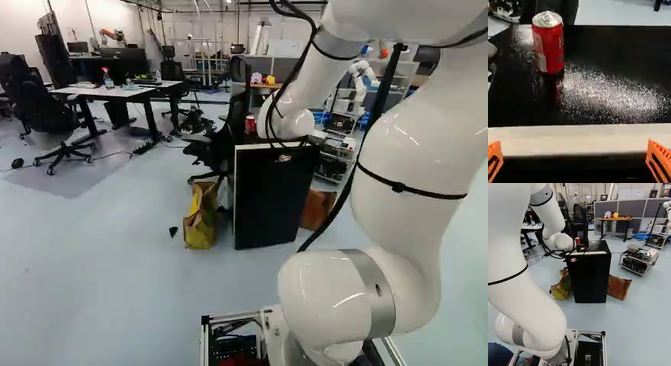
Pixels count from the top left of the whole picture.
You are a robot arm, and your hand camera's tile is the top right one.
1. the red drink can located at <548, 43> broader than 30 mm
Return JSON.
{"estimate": true}
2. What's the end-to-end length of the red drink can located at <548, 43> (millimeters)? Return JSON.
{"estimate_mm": 115}
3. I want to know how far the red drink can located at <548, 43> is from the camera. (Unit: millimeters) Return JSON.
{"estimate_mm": 331}
